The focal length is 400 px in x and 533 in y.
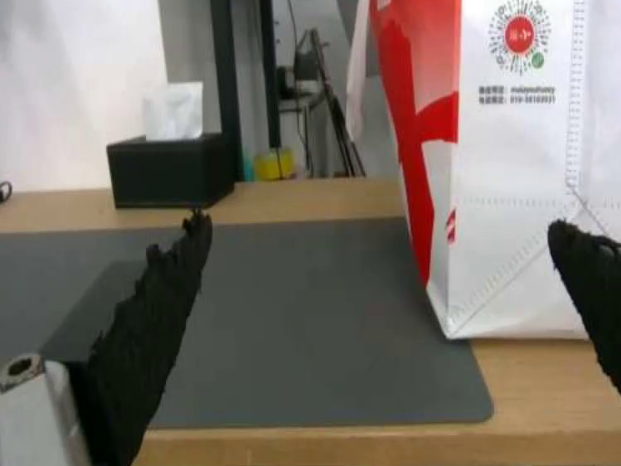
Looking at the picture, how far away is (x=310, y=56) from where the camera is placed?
269.9 cm

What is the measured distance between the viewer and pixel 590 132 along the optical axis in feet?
0.987

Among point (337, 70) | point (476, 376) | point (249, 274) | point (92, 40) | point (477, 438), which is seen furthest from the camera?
point (337, 70)

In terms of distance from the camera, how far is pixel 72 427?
7.4cm

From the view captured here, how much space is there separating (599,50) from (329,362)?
29.3 cm

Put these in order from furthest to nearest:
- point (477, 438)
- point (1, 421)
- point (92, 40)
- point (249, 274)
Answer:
point (92, 40) > point (249, 274) > point (477, 438) > point (1, 421)

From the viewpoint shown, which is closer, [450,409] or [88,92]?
[450,409]

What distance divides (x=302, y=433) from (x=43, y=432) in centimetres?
25.9

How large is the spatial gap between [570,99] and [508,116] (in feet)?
0.158

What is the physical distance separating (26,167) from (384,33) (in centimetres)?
97.8

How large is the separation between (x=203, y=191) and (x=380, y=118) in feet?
7.868

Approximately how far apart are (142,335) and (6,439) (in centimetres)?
2.7

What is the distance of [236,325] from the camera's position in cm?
43.0

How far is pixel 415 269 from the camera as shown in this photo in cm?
49.5

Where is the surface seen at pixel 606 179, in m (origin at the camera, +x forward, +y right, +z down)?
(0.304, 0.238, -0.032)

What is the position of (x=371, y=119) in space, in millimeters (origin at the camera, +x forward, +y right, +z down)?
(2984, 452, -632)

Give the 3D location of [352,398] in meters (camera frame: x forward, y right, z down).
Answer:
(0.327, 0.035, 0.101)

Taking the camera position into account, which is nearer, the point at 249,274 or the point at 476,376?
the point at 476,376

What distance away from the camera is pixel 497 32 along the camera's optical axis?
1.007ft

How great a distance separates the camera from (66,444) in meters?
0.068

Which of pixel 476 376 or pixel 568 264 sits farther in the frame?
pixel 476 376

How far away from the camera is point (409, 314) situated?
0.417 metres

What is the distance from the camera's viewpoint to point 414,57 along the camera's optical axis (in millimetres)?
350
